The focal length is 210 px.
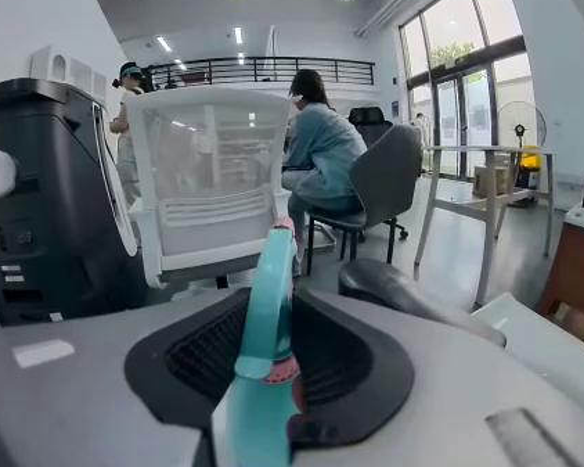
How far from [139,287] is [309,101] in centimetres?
129.2

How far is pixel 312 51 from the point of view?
14.280ft

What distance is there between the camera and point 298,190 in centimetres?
101.1

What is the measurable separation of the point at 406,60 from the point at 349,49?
1.676 metres

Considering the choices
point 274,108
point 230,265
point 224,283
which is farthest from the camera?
point 224,283

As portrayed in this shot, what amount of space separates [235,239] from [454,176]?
4.989 m

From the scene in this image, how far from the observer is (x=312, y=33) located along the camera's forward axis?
13.384 feet

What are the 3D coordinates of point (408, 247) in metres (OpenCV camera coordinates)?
(0.874, 0.128, 1.502)

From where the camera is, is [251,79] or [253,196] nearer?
[253,196]

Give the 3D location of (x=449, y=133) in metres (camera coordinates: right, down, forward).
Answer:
(3.444, -1.943, 3.608)

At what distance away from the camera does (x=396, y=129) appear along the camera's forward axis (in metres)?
0.666

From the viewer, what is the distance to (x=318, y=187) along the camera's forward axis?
938 mm

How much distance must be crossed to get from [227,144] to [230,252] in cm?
31.6

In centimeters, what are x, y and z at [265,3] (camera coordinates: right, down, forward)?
(-56.7, -589.1, 335.2)

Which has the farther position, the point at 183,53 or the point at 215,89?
the point at 183,53

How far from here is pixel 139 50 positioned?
3.368m

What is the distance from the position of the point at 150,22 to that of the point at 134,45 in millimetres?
760

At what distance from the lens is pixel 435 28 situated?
2684 mm

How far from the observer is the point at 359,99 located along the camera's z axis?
4.872 m

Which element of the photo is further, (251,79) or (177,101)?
(251,79)

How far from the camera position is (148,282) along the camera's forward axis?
51.0cm

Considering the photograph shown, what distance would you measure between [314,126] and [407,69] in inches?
213.49

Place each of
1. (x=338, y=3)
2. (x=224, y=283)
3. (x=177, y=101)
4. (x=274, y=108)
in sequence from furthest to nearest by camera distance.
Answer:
(x=338, y=3)
(x=224, y=283)
(x=274, y=108)
(x=177, y=101)
